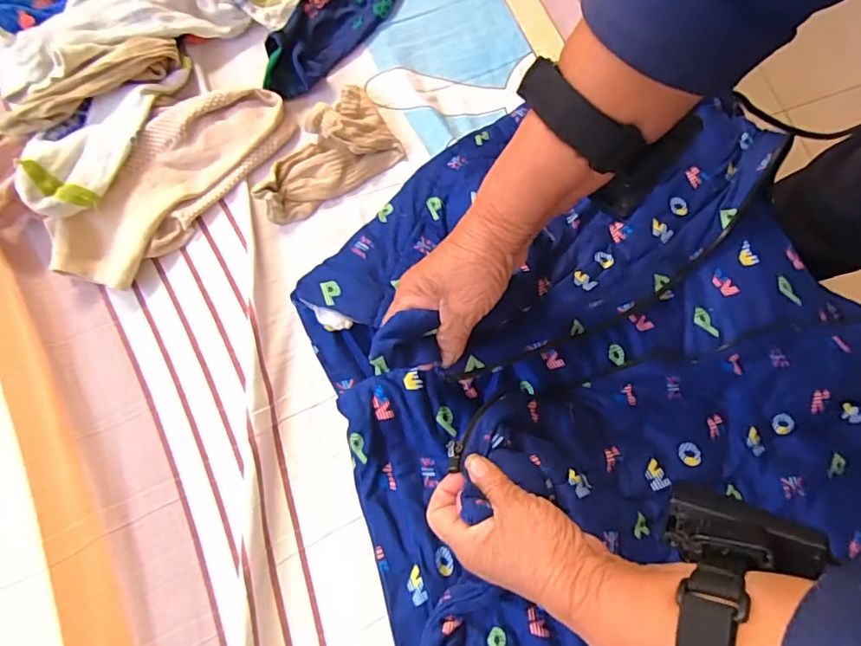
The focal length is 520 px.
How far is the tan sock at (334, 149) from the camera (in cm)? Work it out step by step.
Endpoints: (254, 197), (382, 116)
Actual span ≈ 13.2 cm
Span in pixels = √((382 − 254)² + (197 − 116)²) = 151 px
Distance = focal length × actual span / span in pixels = 520 × 13.2 / 151 = 45.5 cm
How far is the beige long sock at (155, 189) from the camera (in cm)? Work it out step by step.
Endpoints: (69, 275), (262, 90)
Actual span ≈ 22.5 cm
Span in pixels = √((262 − 69)² + (275 − 90)²) = 267 px
Distance = focal length × actual span / span in pixels = 520 × 22.5 / 267 = 43.8 cm
